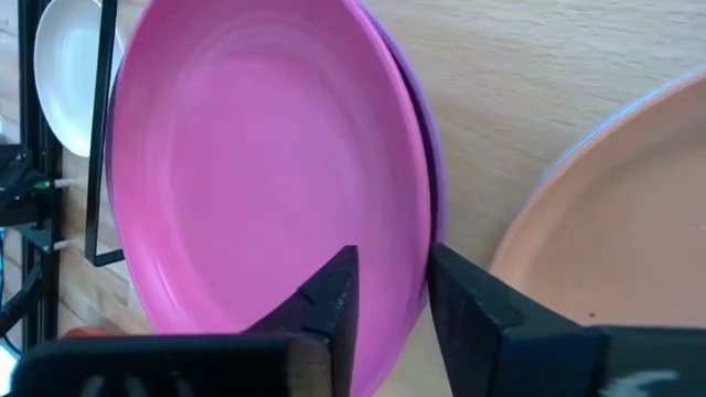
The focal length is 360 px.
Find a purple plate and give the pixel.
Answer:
[437, 175]

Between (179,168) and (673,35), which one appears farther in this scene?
(179,168)

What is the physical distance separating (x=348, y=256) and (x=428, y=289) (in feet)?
0.085

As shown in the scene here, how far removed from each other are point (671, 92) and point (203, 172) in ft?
0.607

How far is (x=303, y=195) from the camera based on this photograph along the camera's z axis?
157 millimetres

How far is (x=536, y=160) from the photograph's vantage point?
13.1cm

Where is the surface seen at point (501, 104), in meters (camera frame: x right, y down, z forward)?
(0.053, -0.035, 0.133)

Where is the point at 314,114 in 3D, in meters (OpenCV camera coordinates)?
(-0.018, -0.035, 0.147)

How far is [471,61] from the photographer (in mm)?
135

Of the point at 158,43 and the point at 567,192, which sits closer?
the point at 567,192

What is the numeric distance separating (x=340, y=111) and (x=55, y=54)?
1.780 ft

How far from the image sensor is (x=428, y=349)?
0.536 feet

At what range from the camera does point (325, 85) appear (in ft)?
0.457

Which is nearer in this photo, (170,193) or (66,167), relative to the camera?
(170,193)

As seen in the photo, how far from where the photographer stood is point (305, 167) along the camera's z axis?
15.5 cm

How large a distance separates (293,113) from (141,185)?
10.9cm

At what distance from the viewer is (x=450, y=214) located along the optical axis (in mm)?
149

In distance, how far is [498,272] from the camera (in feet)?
0.363
